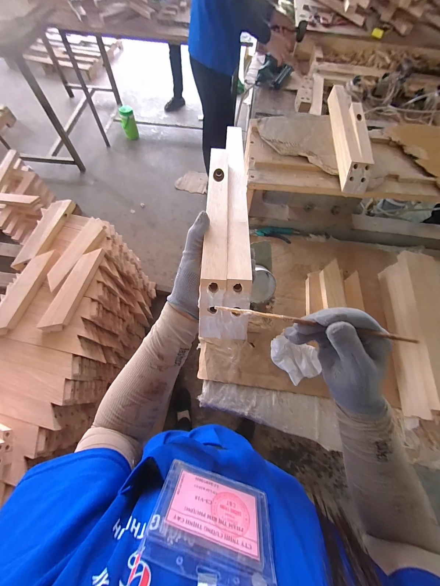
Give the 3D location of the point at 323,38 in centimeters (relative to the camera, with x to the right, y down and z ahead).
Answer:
(60.5, -149.4, 127.5)

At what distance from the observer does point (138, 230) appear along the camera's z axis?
66.66 inches

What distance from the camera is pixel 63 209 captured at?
2.714 ft

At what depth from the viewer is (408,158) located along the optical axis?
2.219ft

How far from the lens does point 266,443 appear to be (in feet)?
3.989

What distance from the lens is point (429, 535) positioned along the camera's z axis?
253mm

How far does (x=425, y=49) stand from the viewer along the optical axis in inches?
51.34

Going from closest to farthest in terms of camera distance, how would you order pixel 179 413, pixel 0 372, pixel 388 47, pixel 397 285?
pixel 0 372 → pixel 397 285 → pixel 179 413 → pixel 388 47

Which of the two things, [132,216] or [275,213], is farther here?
[132,216]

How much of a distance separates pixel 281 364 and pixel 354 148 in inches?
24.43

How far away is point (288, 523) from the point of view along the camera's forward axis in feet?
0.662

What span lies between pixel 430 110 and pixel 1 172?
2.594 metres

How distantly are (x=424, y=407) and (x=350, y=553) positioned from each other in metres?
0.570

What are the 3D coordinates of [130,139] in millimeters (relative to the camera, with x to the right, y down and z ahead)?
(-949, -1617, 2295)

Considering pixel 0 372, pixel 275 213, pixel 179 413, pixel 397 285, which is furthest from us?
pixel 179 413

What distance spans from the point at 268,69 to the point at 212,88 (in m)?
0.322

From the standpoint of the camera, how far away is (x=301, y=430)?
602 millimetres

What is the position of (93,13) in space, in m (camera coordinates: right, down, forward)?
(-0.869, -1.931, 1.499)

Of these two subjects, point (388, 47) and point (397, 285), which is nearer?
point (397, 285)

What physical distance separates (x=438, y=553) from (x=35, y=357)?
2.891 ft

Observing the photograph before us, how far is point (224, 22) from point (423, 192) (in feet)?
3.731

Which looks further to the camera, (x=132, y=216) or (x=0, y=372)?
(x=132, y=216)

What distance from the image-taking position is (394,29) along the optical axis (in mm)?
1313
